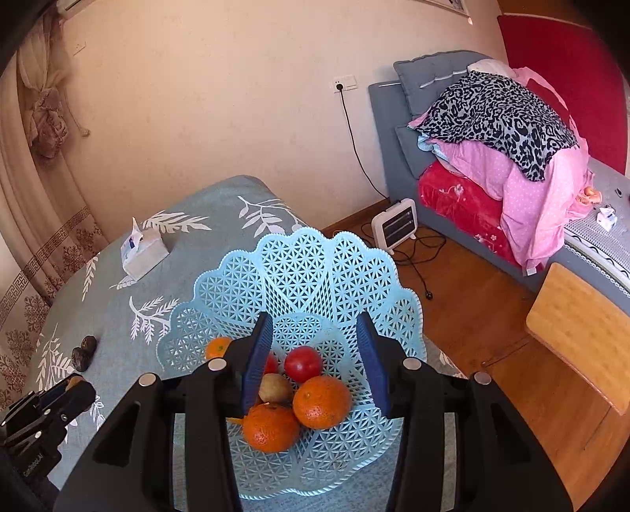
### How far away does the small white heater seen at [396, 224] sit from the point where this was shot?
about 127.8 centimeters

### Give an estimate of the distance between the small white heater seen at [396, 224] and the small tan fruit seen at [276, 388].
about 125.9 centimeters

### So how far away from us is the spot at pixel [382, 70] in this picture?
about 115.6 centimeters

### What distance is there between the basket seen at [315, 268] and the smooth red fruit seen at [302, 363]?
about 9.2 centimeters

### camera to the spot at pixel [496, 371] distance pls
about 67.5 centimeters

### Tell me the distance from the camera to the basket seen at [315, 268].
about 22.5 centimeters

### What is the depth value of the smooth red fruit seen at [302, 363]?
about 16.2 centimeters

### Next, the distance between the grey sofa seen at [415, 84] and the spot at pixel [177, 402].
about 156.3 centimeters

